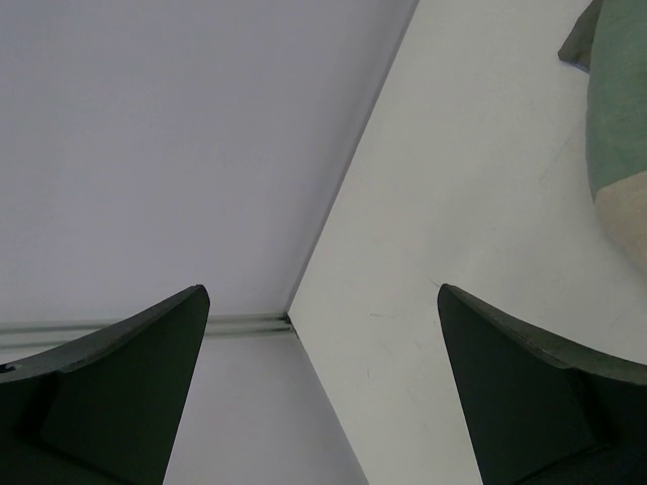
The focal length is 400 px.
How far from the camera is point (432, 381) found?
41.4 cm

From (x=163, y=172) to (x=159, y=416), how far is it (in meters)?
0.436

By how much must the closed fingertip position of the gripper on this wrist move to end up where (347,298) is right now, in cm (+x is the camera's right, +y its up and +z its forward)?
(3.1, -5.2, 40.2)

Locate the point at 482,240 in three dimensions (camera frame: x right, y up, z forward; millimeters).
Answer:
(146, 7, 369)

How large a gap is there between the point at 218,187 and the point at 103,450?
0.478 meters

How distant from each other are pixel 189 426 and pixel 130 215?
0.293 m

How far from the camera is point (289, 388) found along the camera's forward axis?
0.643 meters

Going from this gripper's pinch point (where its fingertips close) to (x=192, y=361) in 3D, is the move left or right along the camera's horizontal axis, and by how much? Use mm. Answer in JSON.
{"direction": "left", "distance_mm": 44}

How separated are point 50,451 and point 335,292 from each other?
51.8 centimetres

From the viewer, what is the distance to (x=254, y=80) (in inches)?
18.27

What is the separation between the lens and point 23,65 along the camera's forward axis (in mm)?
373

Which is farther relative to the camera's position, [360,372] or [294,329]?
[294,329]

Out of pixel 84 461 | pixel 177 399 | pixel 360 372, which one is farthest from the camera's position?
pixel 360 372

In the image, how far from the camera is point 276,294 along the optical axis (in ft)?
2.314

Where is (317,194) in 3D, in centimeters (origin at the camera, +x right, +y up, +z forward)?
(-1.2, 8.3, 60.4)

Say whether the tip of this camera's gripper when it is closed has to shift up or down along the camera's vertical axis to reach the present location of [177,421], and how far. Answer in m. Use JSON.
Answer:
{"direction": "down", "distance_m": 0.036}

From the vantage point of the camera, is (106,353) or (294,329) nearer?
(106,353)

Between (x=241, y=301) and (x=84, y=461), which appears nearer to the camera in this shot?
(x=84, y=461)

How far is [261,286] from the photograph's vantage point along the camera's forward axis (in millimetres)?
678

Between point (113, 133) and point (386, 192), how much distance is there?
1.057ft

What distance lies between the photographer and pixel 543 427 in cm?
7.9

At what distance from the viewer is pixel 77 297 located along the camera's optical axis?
54.9 cm

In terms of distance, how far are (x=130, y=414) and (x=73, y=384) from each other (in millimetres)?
25

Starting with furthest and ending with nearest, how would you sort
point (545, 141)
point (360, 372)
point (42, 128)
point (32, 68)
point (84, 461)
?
point (360, 372) > point (42, 128) > point (32, 68) > point (545, 141) > point (84, 461)

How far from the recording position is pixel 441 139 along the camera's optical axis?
41.8 cm

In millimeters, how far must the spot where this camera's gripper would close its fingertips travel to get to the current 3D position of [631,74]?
238

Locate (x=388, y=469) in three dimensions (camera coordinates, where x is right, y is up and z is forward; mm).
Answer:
(74, -260, 464)
